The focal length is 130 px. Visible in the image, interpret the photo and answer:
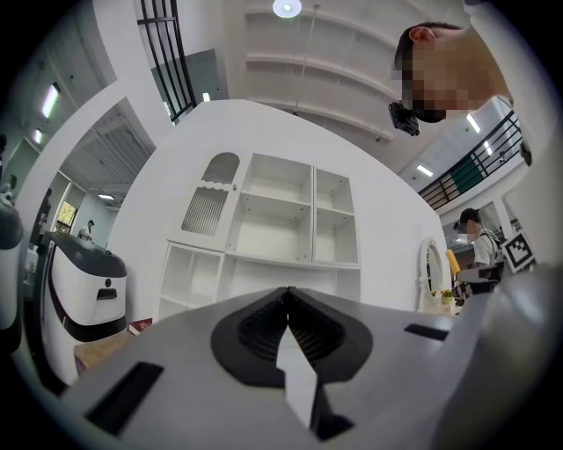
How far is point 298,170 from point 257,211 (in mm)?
405

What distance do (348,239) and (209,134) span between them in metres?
1.738

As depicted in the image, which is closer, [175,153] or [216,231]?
[216,231]

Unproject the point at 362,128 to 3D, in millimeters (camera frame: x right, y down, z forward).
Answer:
(2882, -3498, 3838)

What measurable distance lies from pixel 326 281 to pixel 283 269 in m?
0.310

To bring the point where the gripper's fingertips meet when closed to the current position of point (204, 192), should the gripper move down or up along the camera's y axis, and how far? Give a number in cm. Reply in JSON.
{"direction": "up", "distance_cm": 21.7}

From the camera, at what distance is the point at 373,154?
4605 mm

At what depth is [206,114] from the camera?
4.666ft

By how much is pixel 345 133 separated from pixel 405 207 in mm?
4493

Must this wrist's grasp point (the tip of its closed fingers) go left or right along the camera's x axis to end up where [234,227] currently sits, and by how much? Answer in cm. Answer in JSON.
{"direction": "left", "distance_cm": 26.8}

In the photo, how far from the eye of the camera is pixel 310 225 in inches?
26.69

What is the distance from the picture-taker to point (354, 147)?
146.3 centimetres

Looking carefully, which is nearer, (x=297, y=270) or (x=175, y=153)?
(x=297, y=270)

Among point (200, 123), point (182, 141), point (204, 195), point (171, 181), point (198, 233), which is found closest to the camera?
point (198, 233)

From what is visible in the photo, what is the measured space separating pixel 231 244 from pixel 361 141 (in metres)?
5.970

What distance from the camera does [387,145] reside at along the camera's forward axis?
13.556 feet

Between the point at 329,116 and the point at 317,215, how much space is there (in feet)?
16.037

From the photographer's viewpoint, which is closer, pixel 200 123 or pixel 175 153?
pixel 175 153

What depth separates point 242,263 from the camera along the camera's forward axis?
0.812 m

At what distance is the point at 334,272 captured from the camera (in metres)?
0.870

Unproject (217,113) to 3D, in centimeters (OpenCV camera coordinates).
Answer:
(-94.1, -155.4, 143.6)

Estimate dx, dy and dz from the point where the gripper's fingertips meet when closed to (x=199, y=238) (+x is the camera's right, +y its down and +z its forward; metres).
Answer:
(-0.388, 0.014, 0.421)

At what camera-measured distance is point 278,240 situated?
0.861 meters

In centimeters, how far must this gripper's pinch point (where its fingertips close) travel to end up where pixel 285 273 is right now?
76.7

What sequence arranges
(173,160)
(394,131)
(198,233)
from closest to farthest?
(198,233) → (173,160) → (394,131)

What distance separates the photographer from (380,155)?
456.3 centimetres

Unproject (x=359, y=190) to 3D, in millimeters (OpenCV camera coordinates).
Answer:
(717, -320, 1153)
